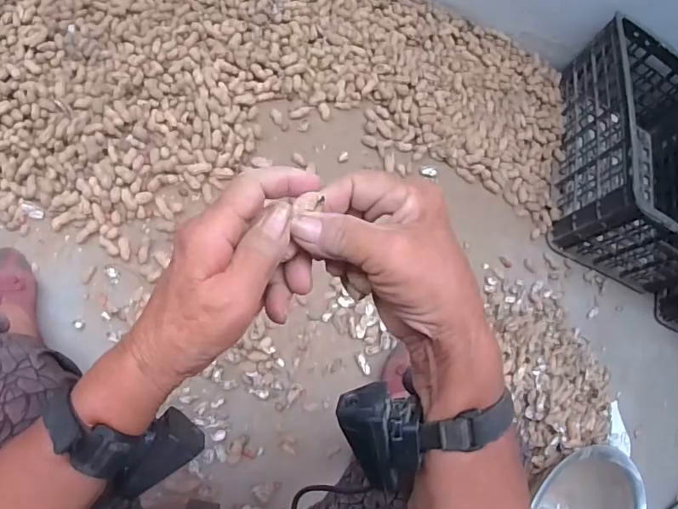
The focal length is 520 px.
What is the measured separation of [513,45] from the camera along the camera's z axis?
1.01 metres

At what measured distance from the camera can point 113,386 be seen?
24.5 centimetres

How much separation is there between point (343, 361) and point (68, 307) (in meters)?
0.41

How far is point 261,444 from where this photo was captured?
2.293ft

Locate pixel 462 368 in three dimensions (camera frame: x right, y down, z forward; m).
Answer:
(0.069, 0.063, 0.278)

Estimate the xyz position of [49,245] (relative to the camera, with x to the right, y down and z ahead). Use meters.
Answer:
(-0.418, -0.006, 0.678)

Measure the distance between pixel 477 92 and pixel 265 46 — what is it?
0.42 metres

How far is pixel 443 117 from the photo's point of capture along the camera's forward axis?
3.025ft

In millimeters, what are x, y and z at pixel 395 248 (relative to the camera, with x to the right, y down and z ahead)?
(28, -2, 261)

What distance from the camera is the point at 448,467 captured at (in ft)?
0.97

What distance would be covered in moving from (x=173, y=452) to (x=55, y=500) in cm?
7.8

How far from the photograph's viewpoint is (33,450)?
0.780ft

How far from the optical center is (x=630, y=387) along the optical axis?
2.931 feet

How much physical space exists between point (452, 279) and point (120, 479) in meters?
0.23

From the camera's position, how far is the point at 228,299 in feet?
0.81

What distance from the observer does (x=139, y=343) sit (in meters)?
0.25
